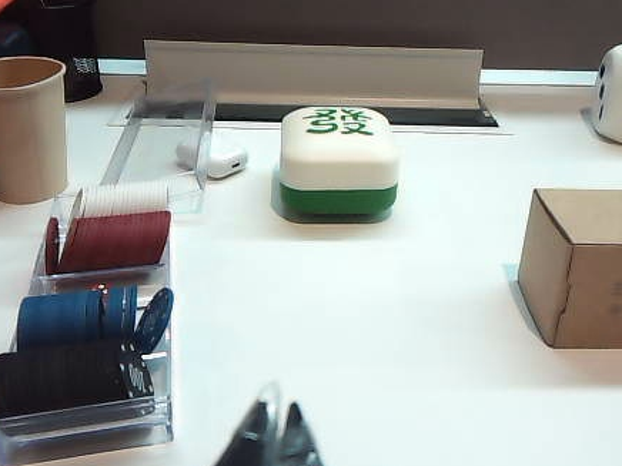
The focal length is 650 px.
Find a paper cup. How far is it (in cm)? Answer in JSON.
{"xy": [13, 97], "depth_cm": 43.6}
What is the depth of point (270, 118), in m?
0.65
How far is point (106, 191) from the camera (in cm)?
41.9
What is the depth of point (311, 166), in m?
0.45
